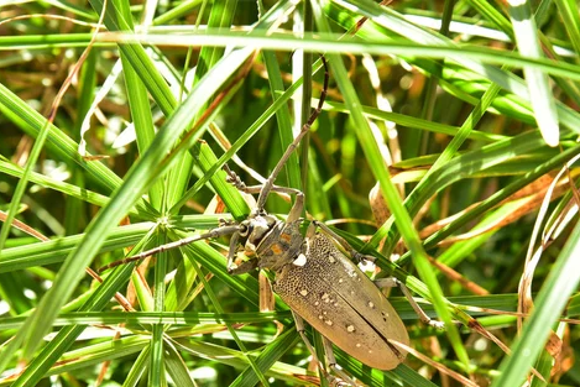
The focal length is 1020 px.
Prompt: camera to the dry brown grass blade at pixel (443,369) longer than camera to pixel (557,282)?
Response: yes

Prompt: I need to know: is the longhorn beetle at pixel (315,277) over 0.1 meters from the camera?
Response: yes

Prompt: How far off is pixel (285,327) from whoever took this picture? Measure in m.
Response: 0.235 meters

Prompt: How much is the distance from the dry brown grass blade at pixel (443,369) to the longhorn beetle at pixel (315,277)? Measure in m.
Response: 0.035 meters

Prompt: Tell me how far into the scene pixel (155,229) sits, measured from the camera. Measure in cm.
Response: 22.4 centimeters

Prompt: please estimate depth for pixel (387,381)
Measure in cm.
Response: 22.5 centimeters

